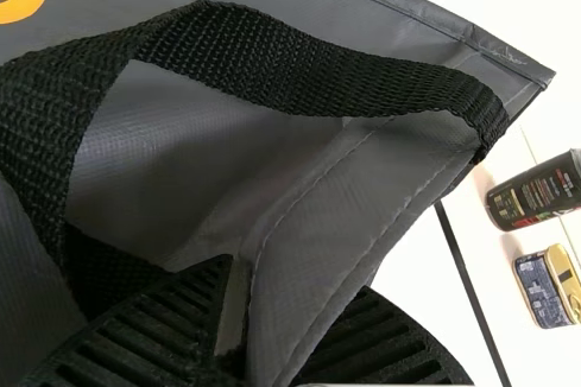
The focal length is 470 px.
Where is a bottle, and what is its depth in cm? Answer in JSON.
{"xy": [574, 181], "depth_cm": 56.6}
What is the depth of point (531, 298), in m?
0.601
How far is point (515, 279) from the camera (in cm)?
57.8
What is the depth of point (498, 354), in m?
0.508
